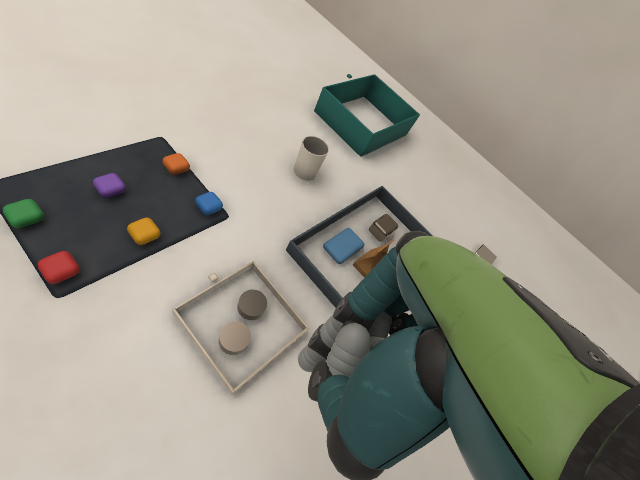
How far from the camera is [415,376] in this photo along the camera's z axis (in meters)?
0.090

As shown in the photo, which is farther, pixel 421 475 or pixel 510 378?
pixel 421 475

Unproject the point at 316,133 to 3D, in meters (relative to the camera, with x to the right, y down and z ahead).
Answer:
(-0.007, -0.204, 0.637)

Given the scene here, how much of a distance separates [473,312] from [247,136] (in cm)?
54.4

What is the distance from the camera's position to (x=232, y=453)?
32.2 cm

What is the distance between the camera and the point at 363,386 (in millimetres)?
100

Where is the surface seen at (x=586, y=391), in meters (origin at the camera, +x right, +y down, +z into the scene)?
(0.053, 0.030, 0.066)

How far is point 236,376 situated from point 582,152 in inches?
35.18

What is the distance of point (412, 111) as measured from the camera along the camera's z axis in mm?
706

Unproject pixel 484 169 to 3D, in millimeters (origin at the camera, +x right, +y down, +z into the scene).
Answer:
(383, -164, 775)

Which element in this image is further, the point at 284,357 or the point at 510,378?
the point at 284,357

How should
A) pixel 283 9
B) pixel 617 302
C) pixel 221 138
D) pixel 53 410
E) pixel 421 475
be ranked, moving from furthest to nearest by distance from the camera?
pixel 283 9, pixel 617 302, pixel 221 138, pixel 421 475, pixel 53 410

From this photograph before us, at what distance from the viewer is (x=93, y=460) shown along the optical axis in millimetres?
287

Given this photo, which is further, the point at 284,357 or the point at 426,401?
the point at 284,357

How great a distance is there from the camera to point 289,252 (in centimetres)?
46.5

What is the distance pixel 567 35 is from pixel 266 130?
67.8 cm

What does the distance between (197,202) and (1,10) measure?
48.1cm

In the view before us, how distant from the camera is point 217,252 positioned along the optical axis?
43.2 centimetres

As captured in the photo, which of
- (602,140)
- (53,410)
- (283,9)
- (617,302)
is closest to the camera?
(53,410)

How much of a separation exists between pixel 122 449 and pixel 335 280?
293 mm

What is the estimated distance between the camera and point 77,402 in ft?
0.997

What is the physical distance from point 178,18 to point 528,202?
0.859 metres

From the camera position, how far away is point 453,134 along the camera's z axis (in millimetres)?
816
